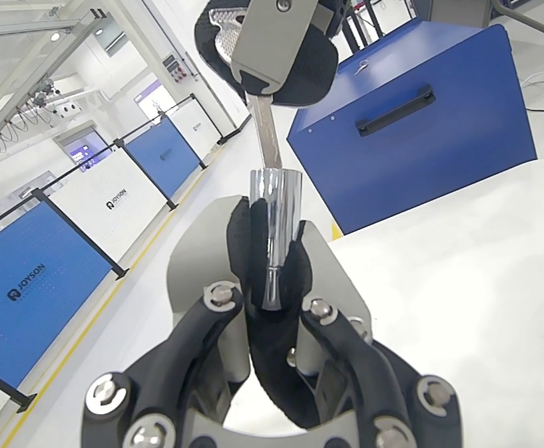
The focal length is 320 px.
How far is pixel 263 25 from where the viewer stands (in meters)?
0.109

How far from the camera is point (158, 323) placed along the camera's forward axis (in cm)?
211.0

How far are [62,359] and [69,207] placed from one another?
1.494 meters

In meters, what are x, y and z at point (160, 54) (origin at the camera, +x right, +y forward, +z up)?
(-1.845, 5.259, 2.823)

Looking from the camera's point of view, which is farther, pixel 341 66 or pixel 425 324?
pixel 341 66

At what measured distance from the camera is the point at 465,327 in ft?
1.193

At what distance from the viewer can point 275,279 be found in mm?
115

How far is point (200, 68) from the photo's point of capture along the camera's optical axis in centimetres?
578.2

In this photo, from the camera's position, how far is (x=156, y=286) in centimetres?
264.8

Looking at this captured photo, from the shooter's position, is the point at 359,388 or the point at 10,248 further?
the point at 10,248

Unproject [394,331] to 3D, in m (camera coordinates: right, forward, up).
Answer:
(0.162, 0.416, -0.142)

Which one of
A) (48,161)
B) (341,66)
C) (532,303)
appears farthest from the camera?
(48,161)

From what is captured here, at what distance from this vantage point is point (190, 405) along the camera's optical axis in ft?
0.226

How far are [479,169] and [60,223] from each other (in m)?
3.480

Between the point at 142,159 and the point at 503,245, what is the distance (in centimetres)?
462.2

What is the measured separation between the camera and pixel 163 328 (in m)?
2.010

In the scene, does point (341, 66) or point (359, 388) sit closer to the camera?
point (359, 388)

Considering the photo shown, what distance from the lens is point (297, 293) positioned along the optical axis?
0.112 m

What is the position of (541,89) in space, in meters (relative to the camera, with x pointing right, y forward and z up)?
(1.576, 1.781, 0.791)

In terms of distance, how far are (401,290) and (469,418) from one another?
0.637 feet

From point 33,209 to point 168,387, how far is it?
3573mm

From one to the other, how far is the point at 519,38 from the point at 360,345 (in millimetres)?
3470

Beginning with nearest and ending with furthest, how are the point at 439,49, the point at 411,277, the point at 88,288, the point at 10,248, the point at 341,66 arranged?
the point at 411,277 < the point at 439,49 < the point at 341,66 < the point at 10,248 < the point at 88,288
